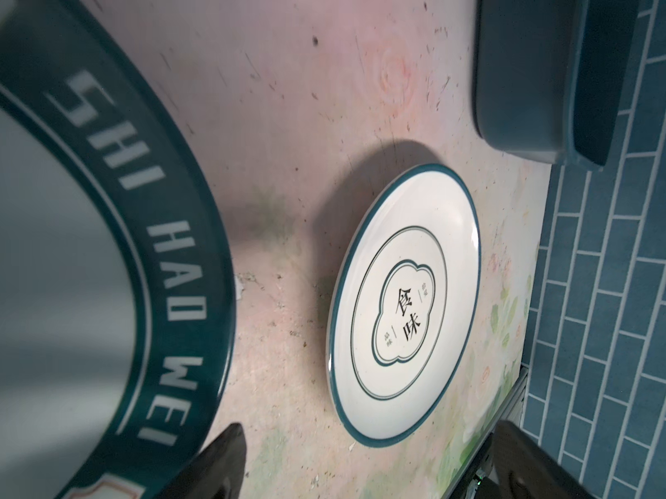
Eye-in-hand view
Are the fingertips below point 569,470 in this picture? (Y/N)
N.

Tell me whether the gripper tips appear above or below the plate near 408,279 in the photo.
Below.

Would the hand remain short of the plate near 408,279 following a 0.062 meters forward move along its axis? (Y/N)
Y.

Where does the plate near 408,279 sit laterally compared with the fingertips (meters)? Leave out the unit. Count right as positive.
0.031

